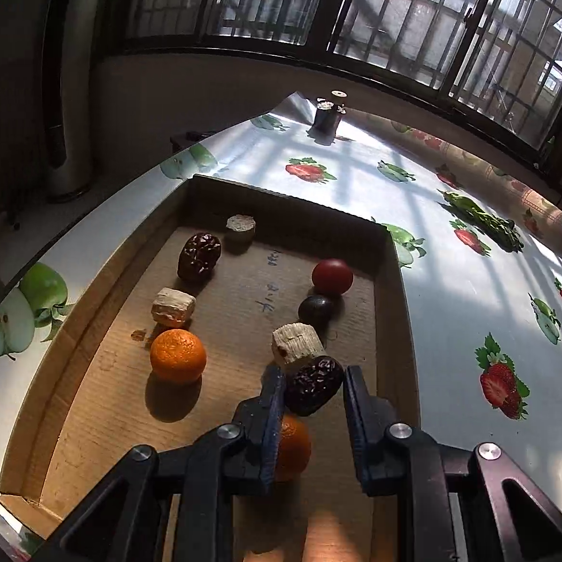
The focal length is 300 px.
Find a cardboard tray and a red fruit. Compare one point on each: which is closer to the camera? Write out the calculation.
Cardboard tray: at (317, 538), depth: about 11.8 cm
Red fruit: at (333, 278), depth: about 22.2 cm
Depths: 11.8 < 22.2
Closer to the camera: cardboard tray
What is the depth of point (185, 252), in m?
0.20
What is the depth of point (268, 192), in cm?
25.6
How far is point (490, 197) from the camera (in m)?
0.59
